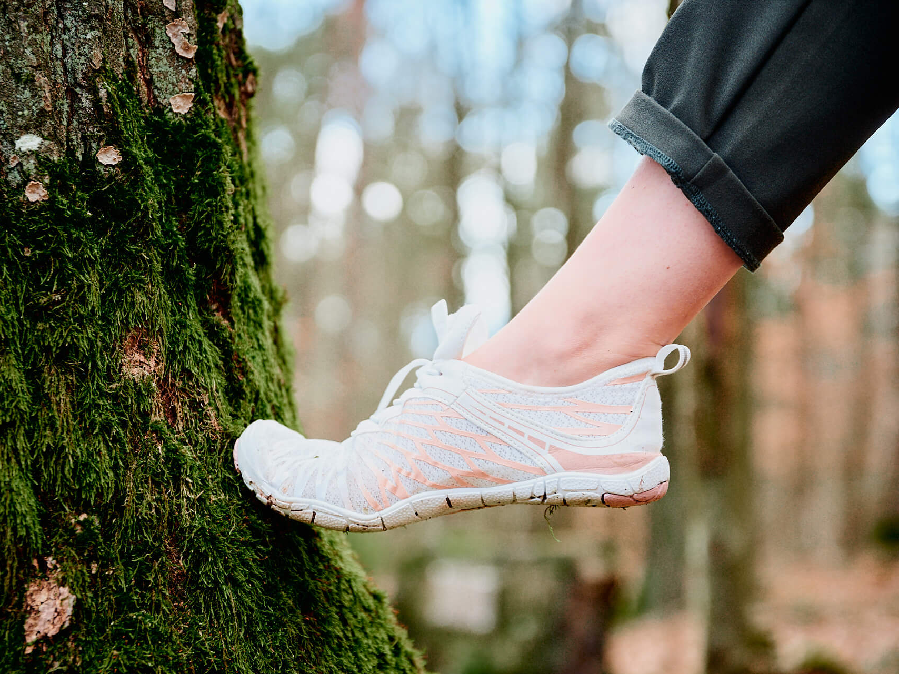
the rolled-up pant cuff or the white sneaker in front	the rolled-up pant cuff
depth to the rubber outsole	18 inches
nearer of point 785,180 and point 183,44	point 785,180
